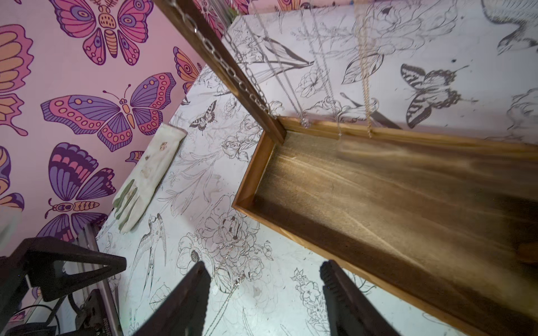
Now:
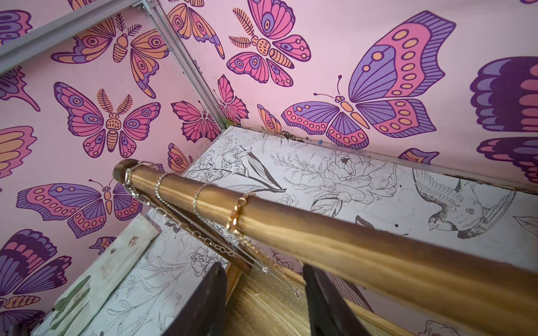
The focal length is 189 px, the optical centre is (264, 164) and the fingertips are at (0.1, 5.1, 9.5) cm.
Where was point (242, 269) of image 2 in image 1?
[277, 140]
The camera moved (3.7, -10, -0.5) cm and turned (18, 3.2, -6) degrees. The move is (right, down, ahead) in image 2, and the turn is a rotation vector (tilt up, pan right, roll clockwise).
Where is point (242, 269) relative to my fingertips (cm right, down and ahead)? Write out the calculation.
Match in image 1: (277, 140)
Lens distortion: small, but non-square pixels can throw off triangulation
Depth: about 30.8 cm
Right of the camera: about -3.5 cm
Down from the camera: about 15.9 cm
From the fingertips = (right, down, depth) - fingertips = (-3.5, 15.9, 30.8) - (0.1, 5.1, 9.5) = (-3.6, 10.8, 21.3) cm
Between the fingers? no
